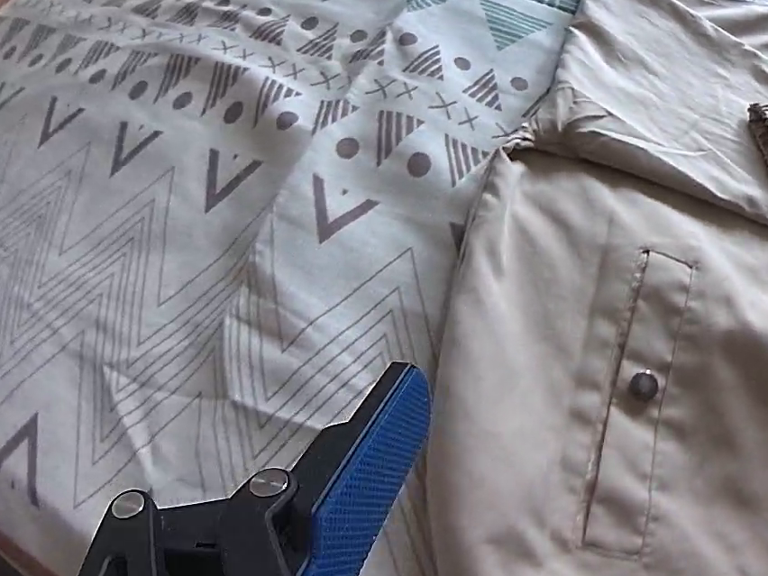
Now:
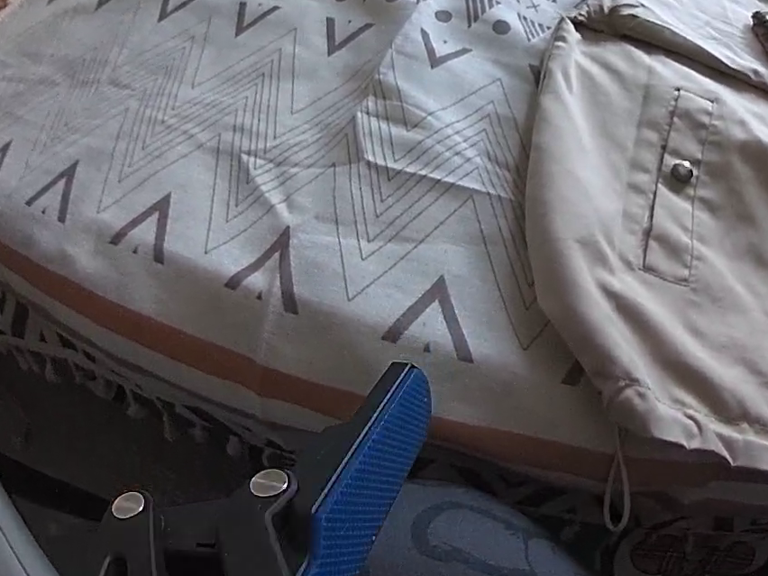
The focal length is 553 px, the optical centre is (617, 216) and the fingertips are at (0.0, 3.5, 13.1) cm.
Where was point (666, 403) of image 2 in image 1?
out of view
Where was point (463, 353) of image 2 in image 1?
out of view
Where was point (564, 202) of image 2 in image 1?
[475, 484]
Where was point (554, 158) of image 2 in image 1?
[465, 411]
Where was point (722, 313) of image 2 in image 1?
out of view
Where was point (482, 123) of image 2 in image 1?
[382, 326]
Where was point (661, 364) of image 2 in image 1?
out of view
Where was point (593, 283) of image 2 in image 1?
out of view
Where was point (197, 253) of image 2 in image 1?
[67, 505]
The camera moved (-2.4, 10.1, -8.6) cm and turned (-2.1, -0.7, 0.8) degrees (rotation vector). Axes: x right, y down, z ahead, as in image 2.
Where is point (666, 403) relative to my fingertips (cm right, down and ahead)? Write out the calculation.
In image 1: out of view, so can't triangulate
Depth by eye ≈ 23.2 cm
Right of the camera ≈ 2.1 cm
Down from the camera ≈ 8.2 cm
From the fingertips = (right, down, depth) − fingertips = (2.1, 8.2, 23.2) − (0.0, 3.5, 13.1) = (2.1, 4.7, 10.1) cm
Would closing now pinch that exact spot? no
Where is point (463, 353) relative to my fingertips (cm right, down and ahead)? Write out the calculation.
In image 1: out of view, so can't triangulate
Depth by eye ≈ 23.3 cm
Right of the camera ≈ -6.8 cm
Down from the camera ≈ 6.1 cm
From the fingertips = (right, down, depth) − fingertips = (-6.8, 6.1, 23.3) − (0.0, 3.5, 13.1) = (-6.8, 2.6, 10.2) cm
Would closing now pinch that exact spot? no
